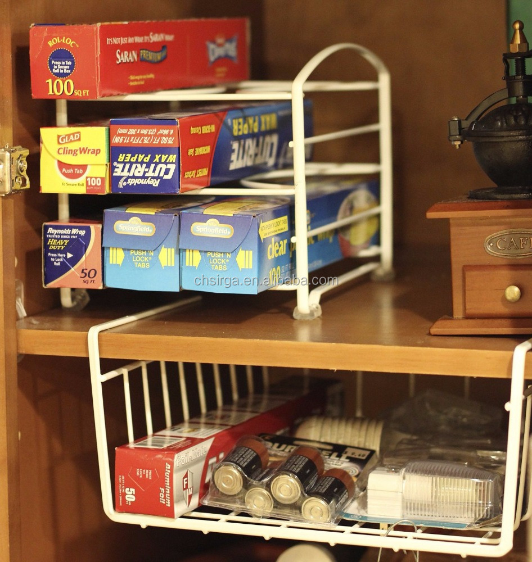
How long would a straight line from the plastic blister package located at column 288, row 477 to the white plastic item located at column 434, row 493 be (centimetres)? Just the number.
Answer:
10.5
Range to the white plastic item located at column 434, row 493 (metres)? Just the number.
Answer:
0.940
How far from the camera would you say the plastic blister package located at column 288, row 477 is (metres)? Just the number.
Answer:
0.950
